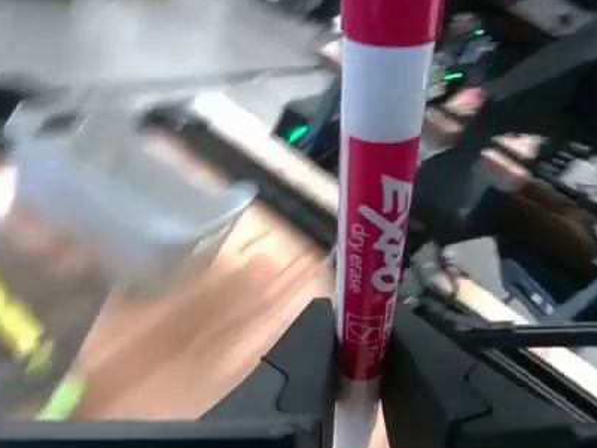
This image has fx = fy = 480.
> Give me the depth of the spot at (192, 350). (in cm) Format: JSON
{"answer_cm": 41.2}
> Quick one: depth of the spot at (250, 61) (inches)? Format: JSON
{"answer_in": 146.7}
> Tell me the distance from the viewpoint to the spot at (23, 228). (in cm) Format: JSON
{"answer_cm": 43.3}
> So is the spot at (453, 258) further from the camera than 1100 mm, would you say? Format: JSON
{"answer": false}
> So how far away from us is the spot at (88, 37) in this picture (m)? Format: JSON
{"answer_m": 2.833}
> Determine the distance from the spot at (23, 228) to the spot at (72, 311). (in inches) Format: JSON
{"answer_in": 4.0}
